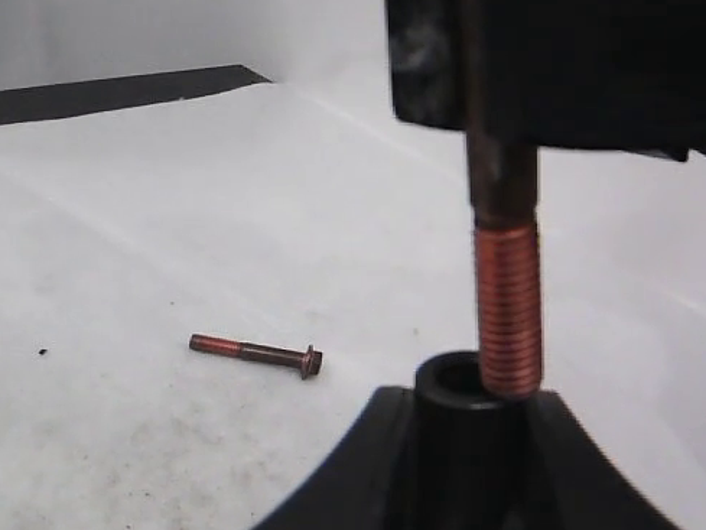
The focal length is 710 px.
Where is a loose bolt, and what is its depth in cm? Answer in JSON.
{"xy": [260, 354], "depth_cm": 41.4}
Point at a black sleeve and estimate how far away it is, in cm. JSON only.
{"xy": [467, 477], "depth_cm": 10.6}
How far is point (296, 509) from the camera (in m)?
0.079
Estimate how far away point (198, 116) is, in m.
0.681
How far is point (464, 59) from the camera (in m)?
0.083
